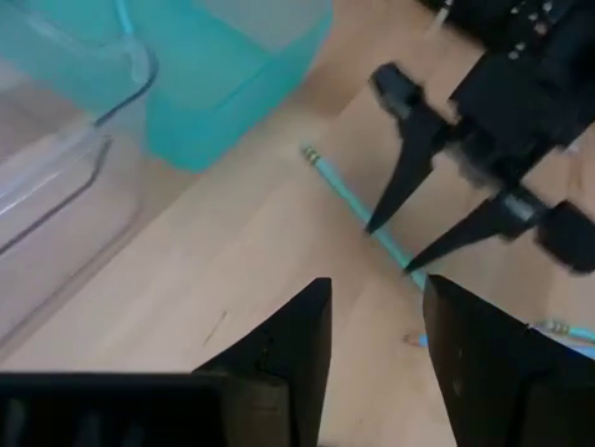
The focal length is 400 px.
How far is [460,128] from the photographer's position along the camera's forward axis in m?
0.246

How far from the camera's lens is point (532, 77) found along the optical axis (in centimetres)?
19.0

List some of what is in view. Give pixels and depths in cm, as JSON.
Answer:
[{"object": "teal pencil", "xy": [348, 196], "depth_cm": 32.2}]

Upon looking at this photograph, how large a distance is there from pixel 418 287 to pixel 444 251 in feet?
0.161

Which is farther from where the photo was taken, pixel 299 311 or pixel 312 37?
pixel 312 37

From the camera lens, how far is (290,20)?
1.190 ft

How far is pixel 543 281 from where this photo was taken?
1.078 feet

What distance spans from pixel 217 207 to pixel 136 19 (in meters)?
0.206

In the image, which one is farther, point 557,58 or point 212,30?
point 212,30

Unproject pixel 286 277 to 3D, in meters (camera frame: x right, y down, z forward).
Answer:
(-0.007, 0.037, 0.274)

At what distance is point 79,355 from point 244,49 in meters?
0.294

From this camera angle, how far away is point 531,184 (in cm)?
39.4

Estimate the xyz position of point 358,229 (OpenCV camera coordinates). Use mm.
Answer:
(48, 4, 310)

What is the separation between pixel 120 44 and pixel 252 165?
155 millimetres

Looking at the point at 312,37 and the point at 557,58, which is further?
the point at 312,37

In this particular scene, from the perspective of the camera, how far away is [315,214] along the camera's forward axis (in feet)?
1.007

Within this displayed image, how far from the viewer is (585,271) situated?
217 millimetres

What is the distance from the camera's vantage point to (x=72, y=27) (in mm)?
343
